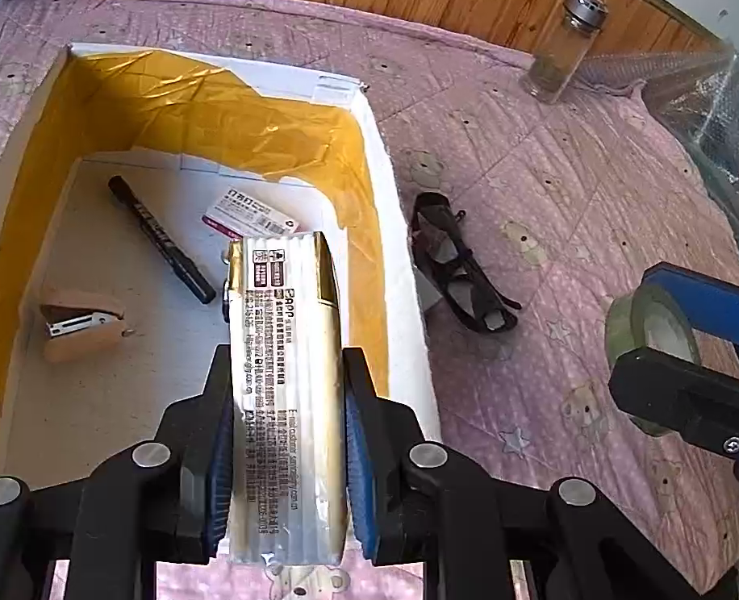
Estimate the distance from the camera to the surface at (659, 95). Close to 91.6 cm.
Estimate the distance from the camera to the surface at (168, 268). Close to 35.4 cm.
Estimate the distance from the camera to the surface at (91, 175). Close to 36.2 cm.
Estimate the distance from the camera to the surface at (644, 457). Close to 44.4 cm.
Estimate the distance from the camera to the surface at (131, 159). Close to 38.0 cm.
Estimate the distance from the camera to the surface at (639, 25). Close to 78.6 cm.
